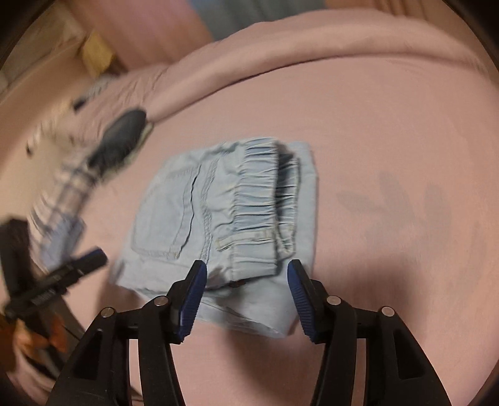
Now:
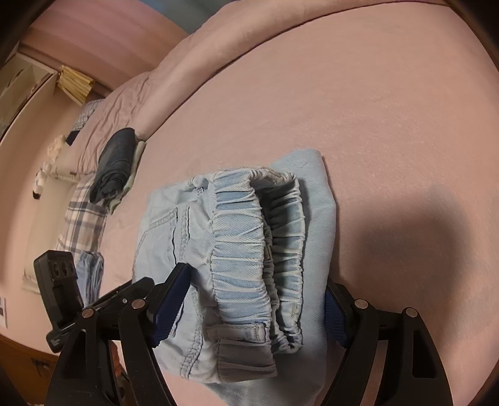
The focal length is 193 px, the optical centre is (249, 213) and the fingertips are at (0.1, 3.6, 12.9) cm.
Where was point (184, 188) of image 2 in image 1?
[212, 149]
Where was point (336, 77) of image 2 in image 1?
[334, 106]
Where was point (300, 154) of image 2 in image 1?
[298, 143]
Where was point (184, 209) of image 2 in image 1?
[212, 162]
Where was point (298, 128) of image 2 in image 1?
[301, 132]
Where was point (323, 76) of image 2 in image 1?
[325, 103]
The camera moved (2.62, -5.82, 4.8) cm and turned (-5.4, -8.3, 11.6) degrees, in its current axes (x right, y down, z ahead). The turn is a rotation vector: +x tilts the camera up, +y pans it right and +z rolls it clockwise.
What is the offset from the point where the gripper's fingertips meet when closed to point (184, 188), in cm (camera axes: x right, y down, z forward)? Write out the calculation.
In image 1: (212, 149)
Lens distortion: small
With the camera's turn undone = (212, 149) rotated by (5.4, 8.3, -11.6) degrees = (225, 136)
Disparity in y = 136 - 188 = -52 px
Pixels from centre = 136 - 213 = -77 px
Depth = (focal length * move down - pixels from centre * move ahead) / disparity = (193 * (-5.82) - (-77) * 4.8) / (-52) = (-1123.26 - (-369.6)) / (-52) = -753.66 / (-52) = 14.5 cm
Right of the camera ~ -5.1 cm
Down from the camera ~ -2.0 cm
Offset = (right, down, depth) - fingertips = (-5.1, -2.0, 14.5) - (0.1, 3.6, 12.9) = (-5.2, -5.6, 1.6) cm
Is that point where the fingertips would close? no
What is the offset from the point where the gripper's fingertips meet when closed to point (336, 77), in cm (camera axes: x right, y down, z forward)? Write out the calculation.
In image 1: (334, 106)
Lens distortion: noticeable, but triangulation still works here
With the camera's turn undone = (334, 106) rotated by (5.4, 8.3, -11.6) degrees = (347, 51)
Disparity in y = 51 - 77 = -26 px
Pixels from centre = 51 - 213 = -162 px
Depth = (focal length * move down - pixels from centre * move ahead) / disparity = (193 * (-5.82) - (-162) * 4.8) / (-26) = (-1123.26 - (-777.6)) / (-26) = -345.66 / (-26) = 13.3 cm
Right of the camera ~ 8.2 cm
Down from the camera ~ -12.7 cm
Offset = (right, down, depth) - fingertips = (8.2, -12.7, 13.3) - (0.1, 3.6, 12.9) = (8.1, -16.3, 0.4) cm
Is that point where the fingertips would close? no
